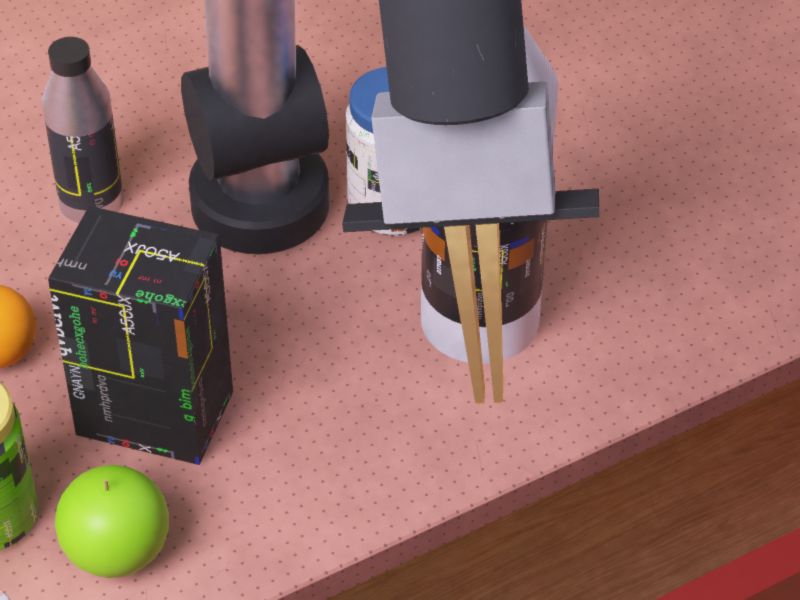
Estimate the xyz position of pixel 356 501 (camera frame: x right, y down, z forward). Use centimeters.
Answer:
(-3.0, 13.8, 141.9)

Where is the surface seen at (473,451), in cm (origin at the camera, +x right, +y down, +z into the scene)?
(5.2, 10.6, 144.9)

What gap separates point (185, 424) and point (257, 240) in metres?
0.20

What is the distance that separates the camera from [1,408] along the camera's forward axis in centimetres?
132.2

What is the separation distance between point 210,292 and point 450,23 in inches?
16.67

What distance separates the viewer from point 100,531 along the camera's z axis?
1.33 metres

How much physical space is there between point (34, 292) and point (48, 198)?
0.328 feet

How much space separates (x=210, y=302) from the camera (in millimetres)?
1377

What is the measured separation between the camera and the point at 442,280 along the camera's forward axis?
1455 millimetres

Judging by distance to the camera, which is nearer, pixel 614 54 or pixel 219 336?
pixel 219 336

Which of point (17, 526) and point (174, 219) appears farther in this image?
point (174, 219)

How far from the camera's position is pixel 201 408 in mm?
1412

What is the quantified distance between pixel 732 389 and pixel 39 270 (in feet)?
1.72

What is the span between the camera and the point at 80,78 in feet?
4.94

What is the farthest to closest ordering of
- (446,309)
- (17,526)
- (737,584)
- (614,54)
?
(614,54) > (446,309) > (17,526) > (737,584)

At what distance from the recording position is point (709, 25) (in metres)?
1.76

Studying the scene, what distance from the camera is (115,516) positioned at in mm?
1330
